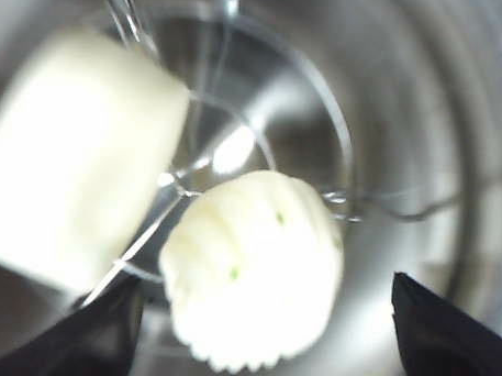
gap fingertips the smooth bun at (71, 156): 0.06 m
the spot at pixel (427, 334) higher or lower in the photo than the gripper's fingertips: lower
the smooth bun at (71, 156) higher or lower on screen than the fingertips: higher
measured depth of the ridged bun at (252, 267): 0.13 m
